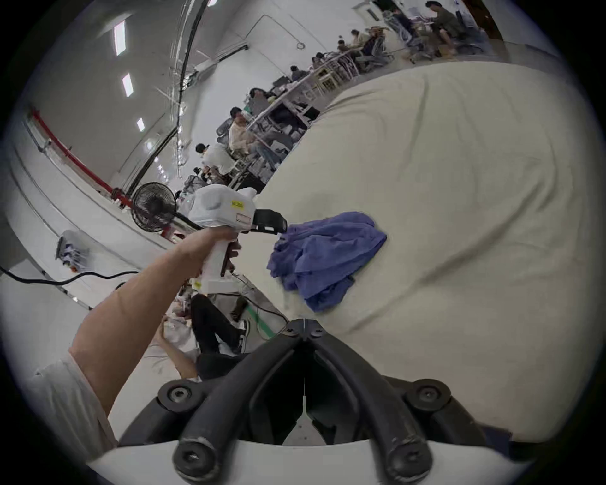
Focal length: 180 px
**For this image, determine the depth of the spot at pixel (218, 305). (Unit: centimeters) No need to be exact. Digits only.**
166

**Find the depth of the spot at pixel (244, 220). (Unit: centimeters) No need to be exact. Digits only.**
32

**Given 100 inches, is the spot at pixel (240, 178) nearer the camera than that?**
yep

